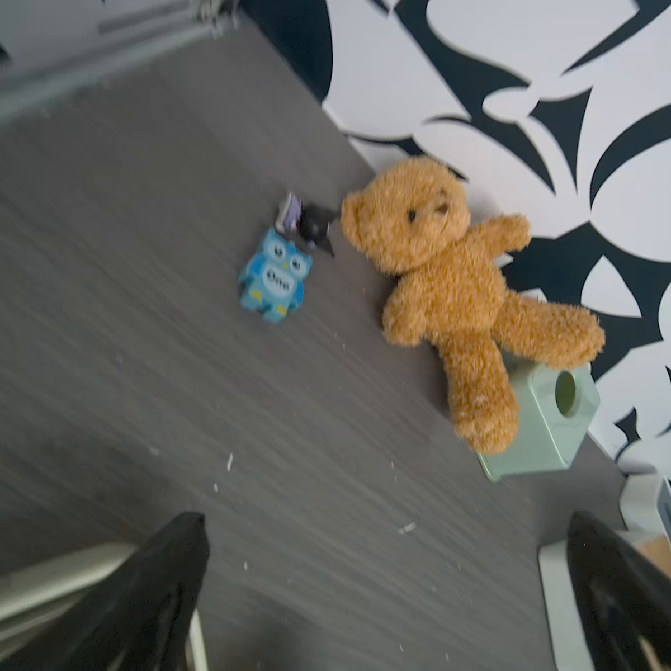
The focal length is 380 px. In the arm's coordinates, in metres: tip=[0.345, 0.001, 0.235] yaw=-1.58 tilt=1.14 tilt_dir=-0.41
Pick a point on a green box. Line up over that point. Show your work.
Green box: pixel (547, 430)
Where the gripper would land: (158, 546)
Gap right in the picture ≈ 0.331 m
Gap up in the picture ≈ 0.102 m
Picture right, in the arm's axes = (cos(yaw), sin(yaw)) = (cos(-1.58), sin(-1.58)) = (-0.009, -1.000)
Picture up, in the arm's axes = (-sin(yaw), cos(yaw)) = (1.000, -0.009)
Move = gap right × picture right + gap up × picture up = 0.331 × (-0.009, -1.000) + 0.102 × (1.000, -0.009) = (0.099, -0.332) m
Goal = tip + move = (0.345, 0.001) + (0.099, -0.332) = (0.444, -0.331) m
Distance to move = √(0.099² + (-0.332)²) = 0.346 m
Lined up before the move (within 0.02 m)? 0.346 ≥ 0.02, so no
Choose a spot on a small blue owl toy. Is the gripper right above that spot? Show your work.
Small blue owl toy: pixel (274, 280)
Where the gripper would land: (158, 546)
Gap right in the picture ≈ 0.033 m
Gap up in the picture ≈ 0.187 m
Picture right, in the arm's axes = (cos(yaw), sin(yaw)) = (cos(-1.58), sin(-1.58)) = (-0.009, -1.000)
Picture up, in the arm's axes = (-sin(yaw), cos(yaw)) = (1.000, -0.009)
Move = gap right × picture right + gap up × picture up = 0.033 × (-0.009, -1.000) + 0.187 × (1.000, -0.009) = (0.187, -0.035) m
Goal = tip + move = (0.345, 0.001) + (0.187, -0.035) = (0.532, -0.034) m
Distance to move = √(0.187² + (-0.035)²) = 0.190 m
Lined up (within 0.02 m)? 0.190 ≥ 0.02, so no
